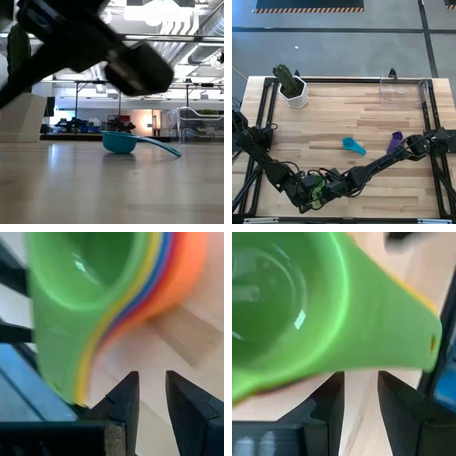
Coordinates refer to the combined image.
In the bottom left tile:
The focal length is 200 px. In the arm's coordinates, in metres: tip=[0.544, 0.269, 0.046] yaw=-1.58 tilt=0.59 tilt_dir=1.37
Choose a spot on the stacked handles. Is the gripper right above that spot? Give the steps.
Stacked handles: at (85, 378)
Where the gripper would land: (181, 359)
Offset right in the image: about -0.034 m
Offset up in the image: about -0.001 m
Image right, in the arm's axes = (cos(yaw), sin(yaw)) = (cos(-1.58), sin(-1.58)) = (-0.009, -1.000)
Image up, in the arm's axes = (-sin(yaw), cos(yaw)) = (1.000, -0.009)
Move = offset right * image right + offset up * image up = -0.034 * (-0.009, -1.000) + (-0.001) * (1.000, -0.009) = (-0.001, 0.034) m
New position = tip + move = (0.544, 0.269) + (-0.001, 0.034) = (0.543, 0.303) m
Length of the move = sqrt((-0.001)^2 + 0.034^2) = 0.034 m
Lined up (within 0.02 m)? 0.034 >= 0.02, so no
